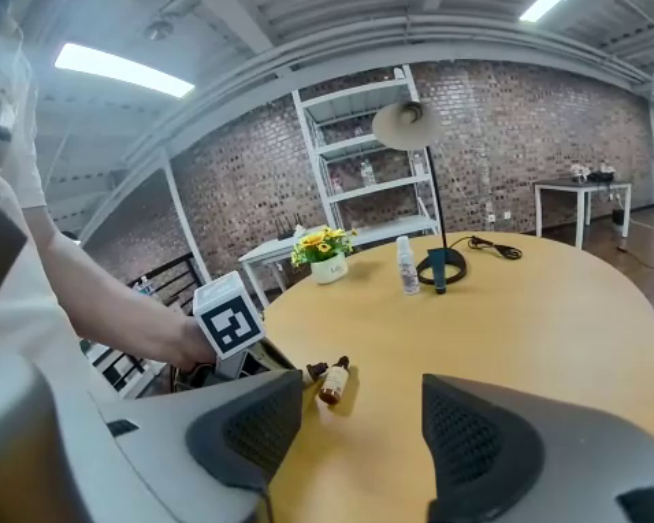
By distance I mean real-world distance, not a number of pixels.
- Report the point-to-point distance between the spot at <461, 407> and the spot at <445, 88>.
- 2.98 m
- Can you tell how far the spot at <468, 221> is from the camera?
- 2.17 m
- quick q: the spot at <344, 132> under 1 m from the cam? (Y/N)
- N
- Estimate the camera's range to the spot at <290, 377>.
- 0.09 m
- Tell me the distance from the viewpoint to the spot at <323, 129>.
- 2.21 m
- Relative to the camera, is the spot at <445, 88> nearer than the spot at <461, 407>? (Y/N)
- N
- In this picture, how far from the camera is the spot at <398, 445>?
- 0.18 m
